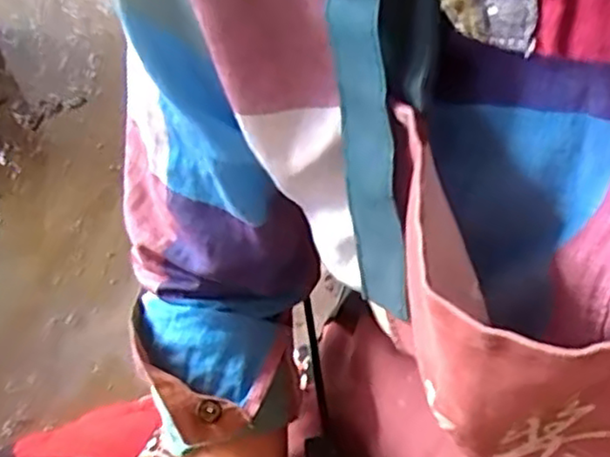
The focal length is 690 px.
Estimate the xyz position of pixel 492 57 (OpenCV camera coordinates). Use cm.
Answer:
(5.4, -4.7, 20.5)

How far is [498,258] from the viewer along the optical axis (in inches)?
8.46

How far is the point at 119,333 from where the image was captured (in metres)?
1.064

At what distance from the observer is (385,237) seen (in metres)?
0.241

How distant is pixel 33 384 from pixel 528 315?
0.903 m

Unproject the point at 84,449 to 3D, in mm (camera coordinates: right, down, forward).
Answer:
(-147, 149, 445)

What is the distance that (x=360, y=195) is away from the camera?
23.9cm

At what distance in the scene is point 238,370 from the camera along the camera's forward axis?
358 mm

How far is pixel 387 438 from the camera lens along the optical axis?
371 millimetres

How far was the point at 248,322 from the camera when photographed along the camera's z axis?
14.54 inches

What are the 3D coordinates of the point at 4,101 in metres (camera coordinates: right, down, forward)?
(-0.611, -0.243, 1.515)

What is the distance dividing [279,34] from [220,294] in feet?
0.555

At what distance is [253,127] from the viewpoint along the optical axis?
0.247 metres

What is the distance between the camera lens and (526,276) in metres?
0.210
